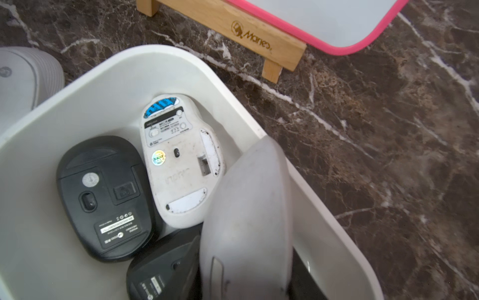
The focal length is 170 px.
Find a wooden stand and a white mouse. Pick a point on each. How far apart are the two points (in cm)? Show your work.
Wooden stand: pixel (260, 36), depth: about 13.5 cm
White mouse: pixel (182, 148), depth: about 13.7 cm
Gap across the image: about 10.5 cm
Depth gap = 13.7 - 13.5 = 0.2 cm
Total distance = sqrt(gap across the image^2 + depth gap^2) = sqrt(10.5^2 + 0.2^2) = 10.5 cm
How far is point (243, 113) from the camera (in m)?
0.111
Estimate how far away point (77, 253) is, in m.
0.123
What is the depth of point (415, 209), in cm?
18.0
